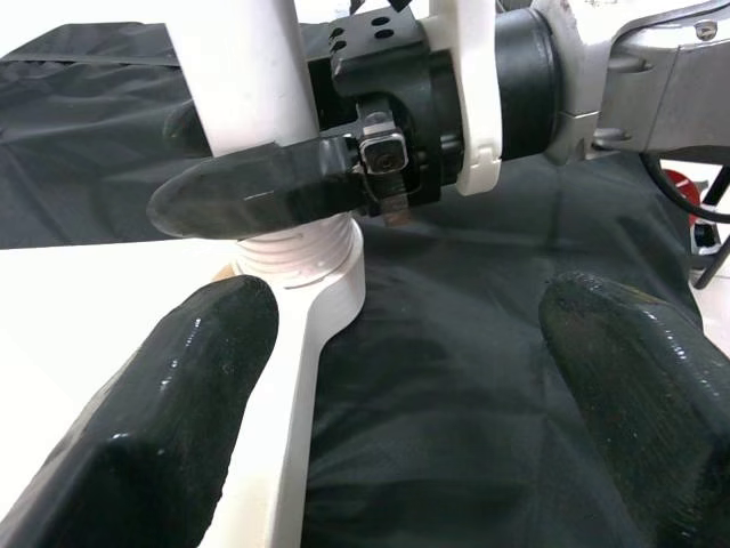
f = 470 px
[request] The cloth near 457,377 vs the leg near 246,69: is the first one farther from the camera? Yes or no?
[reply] Yes.
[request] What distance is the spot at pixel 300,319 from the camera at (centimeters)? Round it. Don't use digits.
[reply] Twenty centimetres.
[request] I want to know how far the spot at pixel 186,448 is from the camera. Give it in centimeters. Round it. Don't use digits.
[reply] Six centimetres.
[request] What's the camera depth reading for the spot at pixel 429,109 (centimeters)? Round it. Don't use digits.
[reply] Thirteen centimetres.
